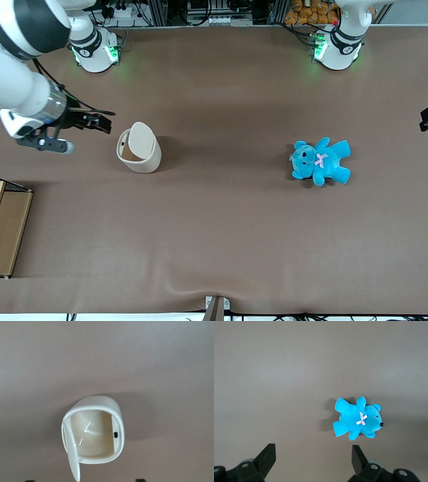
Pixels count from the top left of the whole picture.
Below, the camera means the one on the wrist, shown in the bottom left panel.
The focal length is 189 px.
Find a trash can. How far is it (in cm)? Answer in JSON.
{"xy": [95, 433], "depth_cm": 50.0}
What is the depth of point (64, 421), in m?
0.390
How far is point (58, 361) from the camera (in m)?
0.485
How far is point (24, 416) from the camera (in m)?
0.542
